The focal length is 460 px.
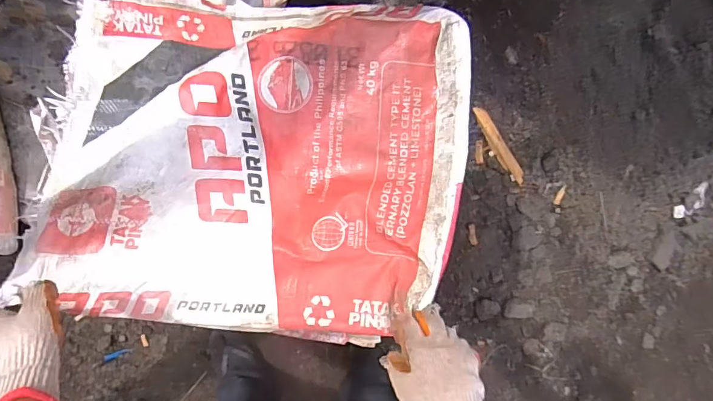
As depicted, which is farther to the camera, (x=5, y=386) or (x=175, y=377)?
(x=175, y=377)

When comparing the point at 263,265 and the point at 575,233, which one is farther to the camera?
the point at 575,233

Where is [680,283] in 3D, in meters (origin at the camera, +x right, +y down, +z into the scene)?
(0.927, 0.240, 1.448)

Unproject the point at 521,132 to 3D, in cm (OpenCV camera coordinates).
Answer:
(45.4, -19.1, 135.1)

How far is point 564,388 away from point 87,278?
50.13 inches

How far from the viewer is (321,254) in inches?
24.44

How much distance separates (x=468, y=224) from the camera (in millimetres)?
1308

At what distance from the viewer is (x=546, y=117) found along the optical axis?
138.1 cm

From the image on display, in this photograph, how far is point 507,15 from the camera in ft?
4.35

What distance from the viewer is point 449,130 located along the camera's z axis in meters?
0.62

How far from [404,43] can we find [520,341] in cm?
99.7

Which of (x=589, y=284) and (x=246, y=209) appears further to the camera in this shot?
(x=589, y=284)

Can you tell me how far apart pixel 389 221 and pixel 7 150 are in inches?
35.81

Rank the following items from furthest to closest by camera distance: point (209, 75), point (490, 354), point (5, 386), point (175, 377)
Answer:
point (490, 354) → point (175, 377) → point (209, 75) → point (5, 386)

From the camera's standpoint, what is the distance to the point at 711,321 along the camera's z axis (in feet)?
4.84

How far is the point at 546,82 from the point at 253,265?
1103 mm

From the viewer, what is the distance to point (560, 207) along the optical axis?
1362 millimetres

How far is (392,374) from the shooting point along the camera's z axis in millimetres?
526

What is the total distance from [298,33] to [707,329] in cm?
150.4

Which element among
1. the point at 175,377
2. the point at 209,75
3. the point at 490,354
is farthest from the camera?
the point at 490,354

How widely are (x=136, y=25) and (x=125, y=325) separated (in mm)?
745

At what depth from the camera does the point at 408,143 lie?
641 millimetres

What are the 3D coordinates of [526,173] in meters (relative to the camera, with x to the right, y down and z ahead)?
(0.463, -0.075, 1.339)
